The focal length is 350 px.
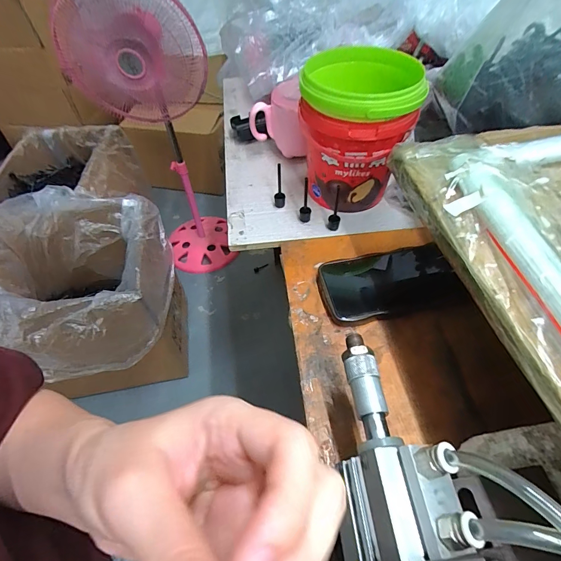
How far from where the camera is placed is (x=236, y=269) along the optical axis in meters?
1.313

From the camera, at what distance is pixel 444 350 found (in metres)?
0.334

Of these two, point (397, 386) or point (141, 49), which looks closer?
point (397, 386)

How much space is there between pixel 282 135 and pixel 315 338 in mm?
323

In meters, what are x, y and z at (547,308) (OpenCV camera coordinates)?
(0.147, 0.016, 0.191)

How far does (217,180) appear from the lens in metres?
1.485

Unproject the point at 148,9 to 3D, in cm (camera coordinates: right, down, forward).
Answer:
(-28.5, -58.5, 74.7)

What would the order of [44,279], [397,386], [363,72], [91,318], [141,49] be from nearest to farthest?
1. [397,386]
2. [363,72]
3. [91,318]
4. [141,49]
5. [44,279]

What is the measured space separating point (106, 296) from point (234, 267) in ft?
2.098

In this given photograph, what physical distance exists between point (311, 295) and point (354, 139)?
0.562 ft

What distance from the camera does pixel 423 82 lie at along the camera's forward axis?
13.90 inches

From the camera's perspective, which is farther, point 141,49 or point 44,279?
point 44,279

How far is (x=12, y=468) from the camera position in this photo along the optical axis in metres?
0.219

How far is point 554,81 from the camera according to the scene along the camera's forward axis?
0.323 meters

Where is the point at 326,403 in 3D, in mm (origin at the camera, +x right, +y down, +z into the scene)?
(41, 108, 305)

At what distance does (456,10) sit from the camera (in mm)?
487

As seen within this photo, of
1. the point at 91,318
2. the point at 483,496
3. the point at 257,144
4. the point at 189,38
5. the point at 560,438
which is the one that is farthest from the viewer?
the point at 189,38

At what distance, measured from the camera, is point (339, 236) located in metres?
0.431

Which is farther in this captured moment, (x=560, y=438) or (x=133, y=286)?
(x=133, y=286)

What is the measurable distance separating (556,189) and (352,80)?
0.252 m

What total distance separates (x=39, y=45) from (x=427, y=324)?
1602 mm

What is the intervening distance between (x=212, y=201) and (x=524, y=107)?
139.4 cm

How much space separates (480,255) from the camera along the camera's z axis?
22.7cm
